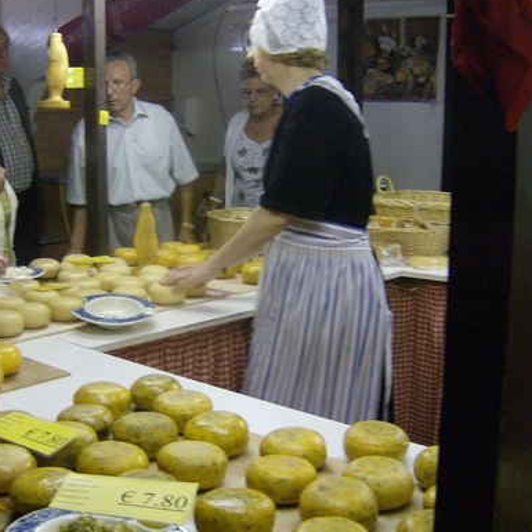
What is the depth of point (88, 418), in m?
1.624
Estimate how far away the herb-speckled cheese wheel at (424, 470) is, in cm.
140.7
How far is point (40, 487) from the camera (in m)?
1.316
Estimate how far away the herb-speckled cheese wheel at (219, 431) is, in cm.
154.0
